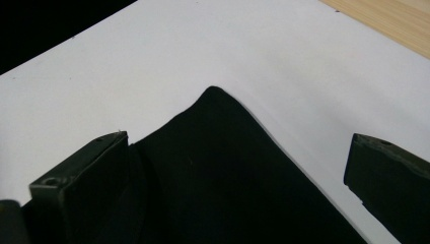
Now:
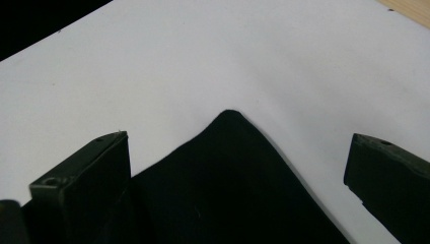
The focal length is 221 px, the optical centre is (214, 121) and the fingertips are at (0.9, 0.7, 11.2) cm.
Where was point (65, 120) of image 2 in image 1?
[80, 106]
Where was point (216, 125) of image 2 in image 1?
[204, 99]
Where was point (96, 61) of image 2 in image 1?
[105, 59]
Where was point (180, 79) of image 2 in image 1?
[174, 69]
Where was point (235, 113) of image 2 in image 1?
[218, 89]
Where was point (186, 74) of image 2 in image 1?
[179, 65]
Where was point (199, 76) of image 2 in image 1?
[190, 65]
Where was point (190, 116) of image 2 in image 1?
[182, 95]
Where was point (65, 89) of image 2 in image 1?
[80, 82]
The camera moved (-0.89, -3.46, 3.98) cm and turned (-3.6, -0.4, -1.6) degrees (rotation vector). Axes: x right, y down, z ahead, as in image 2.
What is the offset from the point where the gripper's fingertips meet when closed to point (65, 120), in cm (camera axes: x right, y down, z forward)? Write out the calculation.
Same point in image 1: (80, 106)
Lens distortion: small
Without the rotation = (80, 106) rotated by (3.6, 0.4, 1.6) degrees = (82, 88)
Disparity in y = 88 - 120 = -32 px
Pixels from centre = 88 - 121 = -33 px
Depth = (focal length * move down - pixels from centre * move ahead) / disparity = (221 * (-3.46) - (-33) * 3.98) / (-32) = (-764.66 - (-131.34)) / (-32) = -633.32 / (-32) = 19.8 cm
Right of the camera ≈ -13.5 cm
Down from the camera ≈ -0.1 cm
Offset = (right, down, depth) - fingertips = (-13.5, -0.1, 19.8) - (0.9, 0.7, 11.2) = (-14.4, -0.8, 8.6) cm
Between the fingers? no
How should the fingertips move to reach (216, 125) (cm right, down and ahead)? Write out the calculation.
Same point in image 1: (204, 99)
Lens distortion: small
Without the rotation = (204, 99) rotated by (3.6, 0.4, 1.6) degrees = (206, 85)
Disparity in y = 85 - 125 = -40 px
Pixels from centre = 85 - 121 = -36 px
Depth = (focal length * move down - pixels from centre * move ahead) / disparity = (221 * (-3.46) - (-36) * 3.98) / (-40) = (-764.66 - (-143.28)) / (-40) = -621.38 / (-40) = 15.5 cm
Right of the camera = (x - centre x) * depth / focal length = (216 - 214) * 15.5 / 221 = 0.1 cm
Down from the camera = (y - centre y) * depth / focal length = (125 - 121) * 15.5 / 221 = 0.3 cm
Offset = (right, down, depth) - fingertips = (0.1, 0.3, 15.5) - (0.9, 0.7, 11.2) = (-0.8, -0.4, 4.3) cm
Between the fingers? no
